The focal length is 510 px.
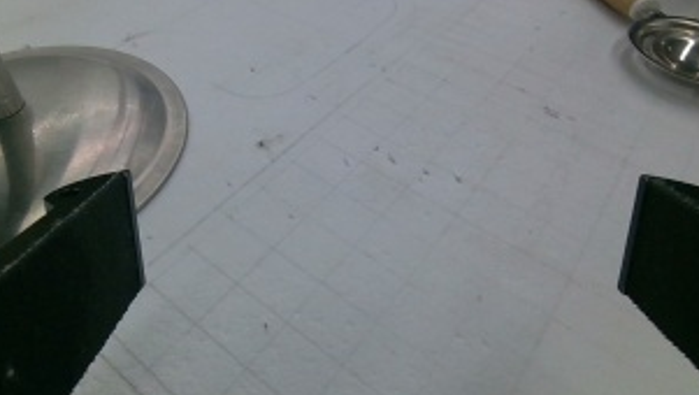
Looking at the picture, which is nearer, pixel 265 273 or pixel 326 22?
pixel 265 273

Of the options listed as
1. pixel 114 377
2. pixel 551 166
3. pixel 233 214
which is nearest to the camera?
pixel 114 377

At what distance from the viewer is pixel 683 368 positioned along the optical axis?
174 millimetres

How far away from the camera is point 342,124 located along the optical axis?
0.241 m

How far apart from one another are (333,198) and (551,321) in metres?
0.093

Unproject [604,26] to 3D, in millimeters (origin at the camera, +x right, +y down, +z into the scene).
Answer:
(164, -110, 322)

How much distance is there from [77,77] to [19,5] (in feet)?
0.330

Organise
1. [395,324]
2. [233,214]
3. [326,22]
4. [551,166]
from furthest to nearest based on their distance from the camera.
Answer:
1. [326,22]
2. [551,166]
3. [233,214]
4. [395,324]

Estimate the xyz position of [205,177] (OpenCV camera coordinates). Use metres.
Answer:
(-0.061, -0.008, 0.211)

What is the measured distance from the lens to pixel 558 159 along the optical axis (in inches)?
9.30

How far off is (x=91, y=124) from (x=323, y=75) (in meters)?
0.117

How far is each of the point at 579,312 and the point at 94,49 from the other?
26.3 cm

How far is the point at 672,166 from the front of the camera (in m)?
0.239

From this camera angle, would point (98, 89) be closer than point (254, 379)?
No

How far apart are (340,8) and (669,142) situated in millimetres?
199

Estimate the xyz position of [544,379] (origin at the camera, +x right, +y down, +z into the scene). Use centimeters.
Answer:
(6.2, 5.8, 16.7)

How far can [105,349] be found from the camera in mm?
160

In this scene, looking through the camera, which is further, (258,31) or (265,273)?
(258,31)

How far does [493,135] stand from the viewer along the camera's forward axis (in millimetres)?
244

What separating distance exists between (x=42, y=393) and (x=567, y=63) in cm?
29.8

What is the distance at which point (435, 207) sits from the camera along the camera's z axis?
0.211 meters

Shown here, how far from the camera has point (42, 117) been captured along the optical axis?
219 mm

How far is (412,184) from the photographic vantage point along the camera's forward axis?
0.219 m
